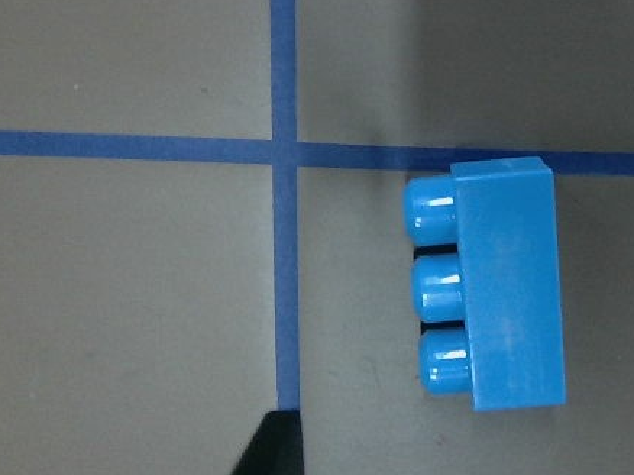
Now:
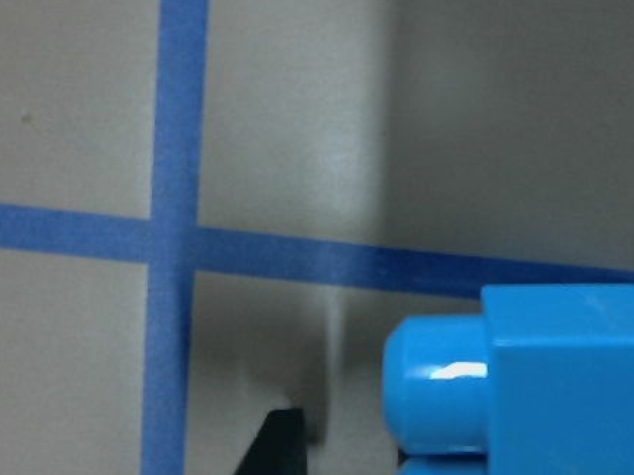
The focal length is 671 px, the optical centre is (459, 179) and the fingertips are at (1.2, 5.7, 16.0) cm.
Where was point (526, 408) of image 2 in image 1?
[472, 214]
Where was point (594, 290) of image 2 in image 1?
[509, 159]
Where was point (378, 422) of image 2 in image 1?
[403, 237]
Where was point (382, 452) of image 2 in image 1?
[406, 253]
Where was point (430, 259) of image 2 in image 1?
[426, 152]
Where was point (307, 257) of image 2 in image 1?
[359, 154]
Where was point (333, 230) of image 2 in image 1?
[372, 139]
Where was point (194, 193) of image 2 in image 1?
[294, 124]
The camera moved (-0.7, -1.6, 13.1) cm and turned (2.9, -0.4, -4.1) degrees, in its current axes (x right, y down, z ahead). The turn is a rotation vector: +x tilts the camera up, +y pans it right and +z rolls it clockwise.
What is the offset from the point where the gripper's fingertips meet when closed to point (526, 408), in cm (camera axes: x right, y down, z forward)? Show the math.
In image 1: (472, 214)
Lens distortion: small
Without the rotation = (472, 214) rotated by (-2.9, 0.4, 4.1) degrees = (473, 249)
Shift in y = 249 − 408 = -159 px
Pixels from centre = 249 − 179 = 70 px
Depth = (focal length × move down − pixels from centre × move ahead) ÷ shift = (671 × (-1.6) − 70 × 13.1) ÷ (-159) = (-1073.6 − 917) ÷ (-159) = -1990.6 ÷ (-159) = 12.5 cm
Right of the camera = (x − centre x) × depth ÷ focal length = (526 − 459) × 12.5 ÷ 671 = 1.2 cm
Down from the camera = (y − centre y) × depth ÷ focal length = (408 − 179) × 12.5 ÷ 671 = 4.3 cm
Offset = (right, down, depth) − fingertips = (1.2, 4.3, 12.5) − (1.2, 5.7, 16.0) = (0.0, -1.4, -3.5) cm
Between the fingers? no
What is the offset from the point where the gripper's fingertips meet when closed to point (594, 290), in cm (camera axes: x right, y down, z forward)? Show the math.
In image 1: (509, 159)
Lens distortion: small
Without the rotation = (509, 159) rotated by (-2.9, 0.4, 4.1) degrees = (514, 197)
Shift in y = 197 − 290 = -93 px
Pixels from centre = 197 − 179 = 18 px
Depth = (focal length × move down − pixels from centre × move ahead) ÷ shift = (671 × (-1.6) − 18 × 13.1) ÷ (-93) = (-1073.6 − 235.8) ÷ (-93) = -1309.4 ÷ (-93) = 14.1 cm
Right of the camera = (x − centre x) × depth ÷ focal length = (594 − 459) × 14.1 ÷ 671 = 2.8 cm
Down from the camera = (y − centre y) × depth ÷ focal length = (290 − 179) × 14.1 ÷ 671 = 2.3 cm
Offset = (right, down, depth) − fingertips = (2.8, 2.3, 14.1) − (1.2, 5.7, 16.0) = (1.6, -3.4, -1.9) cm
Between the fingers? no
